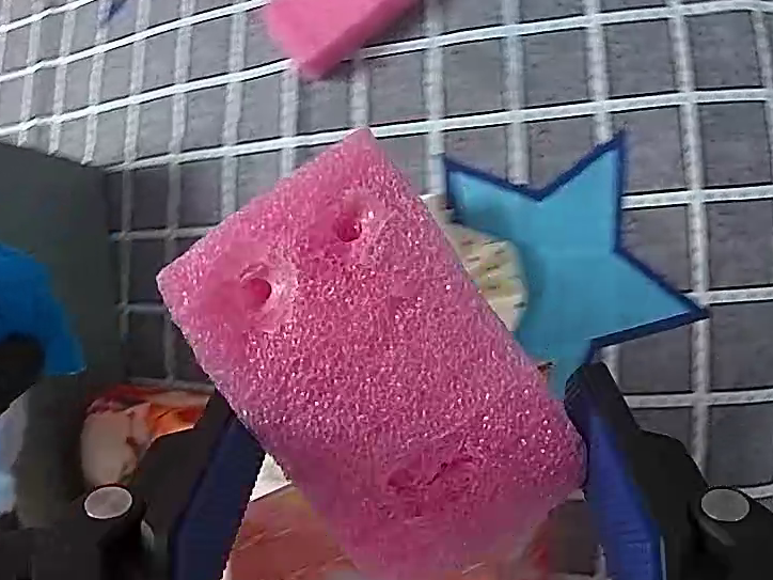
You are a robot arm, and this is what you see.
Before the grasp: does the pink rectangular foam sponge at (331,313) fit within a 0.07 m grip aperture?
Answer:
Yes.
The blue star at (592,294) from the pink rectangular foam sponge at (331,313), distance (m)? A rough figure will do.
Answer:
About 0.20 m.
